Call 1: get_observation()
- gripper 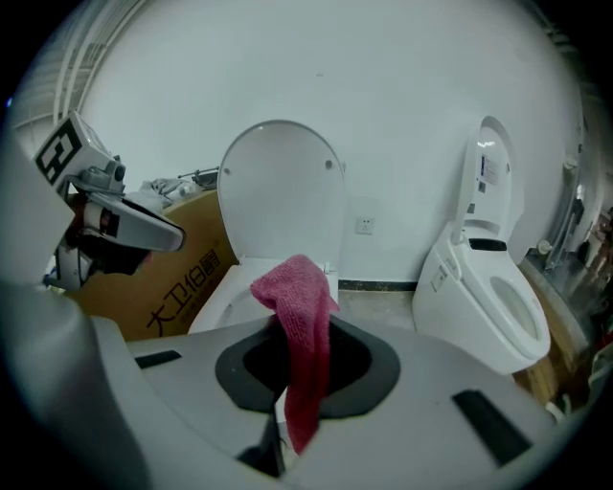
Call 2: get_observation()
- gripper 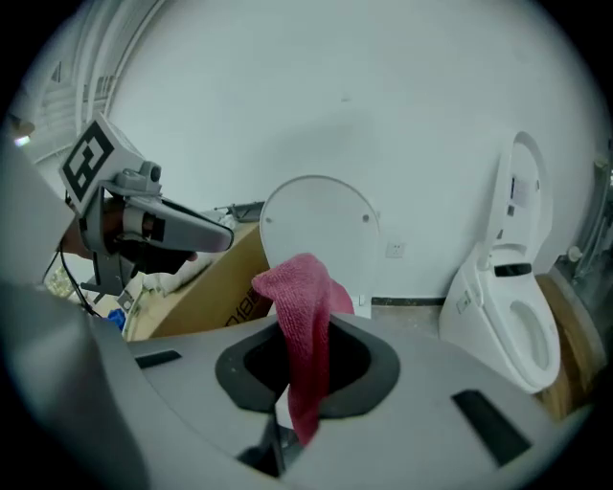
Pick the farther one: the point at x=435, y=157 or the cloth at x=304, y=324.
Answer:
The point at x=435, y=157.
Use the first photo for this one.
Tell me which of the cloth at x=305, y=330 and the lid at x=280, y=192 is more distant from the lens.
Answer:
The lid.
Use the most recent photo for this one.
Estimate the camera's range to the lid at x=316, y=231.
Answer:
Approximately 403 millimetres.
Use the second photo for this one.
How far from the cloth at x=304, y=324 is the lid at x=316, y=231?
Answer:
Approximately 340 millimetres.
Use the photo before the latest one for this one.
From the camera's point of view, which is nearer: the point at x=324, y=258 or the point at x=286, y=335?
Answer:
The point at x=286, y=335.
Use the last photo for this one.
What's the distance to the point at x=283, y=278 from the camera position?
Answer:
Approximately 83 millimetres.
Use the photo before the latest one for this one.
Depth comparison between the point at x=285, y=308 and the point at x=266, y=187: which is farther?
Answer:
The point at x=266, y=187.
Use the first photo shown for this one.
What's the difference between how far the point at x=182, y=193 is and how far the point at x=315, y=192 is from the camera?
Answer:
Approximately 86 millimetres.
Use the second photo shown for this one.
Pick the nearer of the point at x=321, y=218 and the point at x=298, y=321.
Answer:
The point at x=298, y=321.
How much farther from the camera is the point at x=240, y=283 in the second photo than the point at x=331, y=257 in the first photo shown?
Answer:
71 millimetres.
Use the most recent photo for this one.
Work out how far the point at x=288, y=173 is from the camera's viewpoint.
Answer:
Approximately 572 millimetres.
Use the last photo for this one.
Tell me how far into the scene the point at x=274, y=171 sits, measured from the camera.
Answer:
Approximately 580 millimetres.
